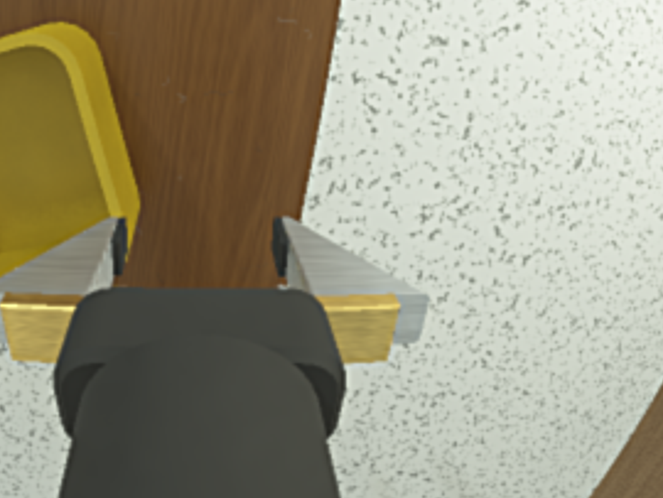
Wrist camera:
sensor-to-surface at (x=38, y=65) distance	25 centimetres.
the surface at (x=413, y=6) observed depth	28 centimetres.
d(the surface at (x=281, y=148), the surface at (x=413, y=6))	11 centimetres.
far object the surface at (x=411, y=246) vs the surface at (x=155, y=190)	The surface at (x=411, y=246).
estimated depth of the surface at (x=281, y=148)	30 centimetres.
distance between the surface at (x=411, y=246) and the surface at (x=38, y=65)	24 centimetres.
